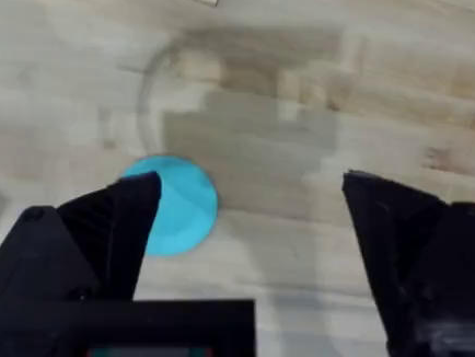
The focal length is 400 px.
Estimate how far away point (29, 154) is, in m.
0.417
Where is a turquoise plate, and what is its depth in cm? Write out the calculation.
Pixel: (176, 204)
Edge pixels: (160, 156), (189, 250)
Apparent span = √((189 - 160)² + (250 - 156)²) = 98 px
Actual span ≈ 11.3 cm
Distance from the camera = focal length · actual span / apparent span = 400 · 11.3 / 98 = 46.1 cm
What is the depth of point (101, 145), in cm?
42.7
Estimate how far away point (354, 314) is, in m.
0.513
